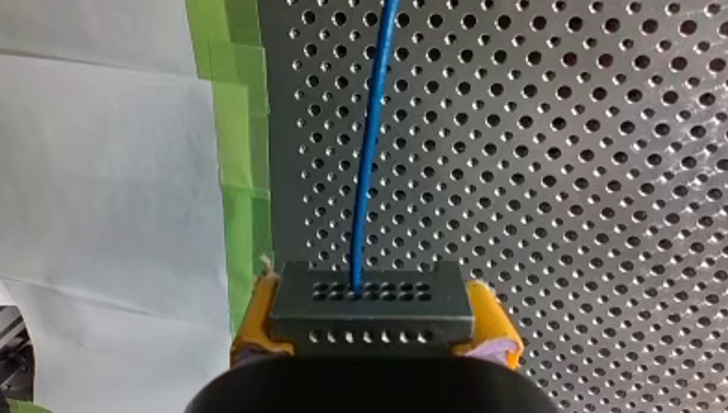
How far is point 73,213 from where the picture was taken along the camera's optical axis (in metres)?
0.501

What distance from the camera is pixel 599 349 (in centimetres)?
42.9

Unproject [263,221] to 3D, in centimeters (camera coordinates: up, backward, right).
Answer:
(-1.2, -44.1, -7.9)

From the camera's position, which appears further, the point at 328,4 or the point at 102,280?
the point at 102,280

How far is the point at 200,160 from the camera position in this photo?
429mm

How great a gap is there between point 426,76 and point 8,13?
12.23 inches

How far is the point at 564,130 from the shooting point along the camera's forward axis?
35.6cm

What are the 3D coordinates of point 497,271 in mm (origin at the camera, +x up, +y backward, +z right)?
(-48, -416, 100)

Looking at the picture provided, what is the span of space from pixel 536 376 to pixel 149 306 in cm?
35.6

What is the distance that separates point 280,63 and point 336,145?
6.6cm

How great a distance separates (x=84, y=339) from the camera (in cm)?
58.9

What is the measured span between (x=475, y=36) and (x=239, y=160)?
0.192 meters

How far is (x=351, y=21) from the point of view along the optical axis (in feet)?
1.157

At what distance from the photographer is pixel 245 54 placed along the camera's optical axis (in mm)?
379

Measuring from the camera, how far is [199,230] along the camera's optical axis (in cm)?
46.4

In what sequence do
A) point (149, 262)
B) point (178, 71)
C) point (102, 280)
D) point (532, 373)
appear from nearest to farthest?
point (178, 71)
point (532, 373)
point (149, 262)
point (102, 280)

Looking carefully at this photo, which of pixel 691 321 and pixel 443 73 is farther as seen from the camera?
pixel 691 321
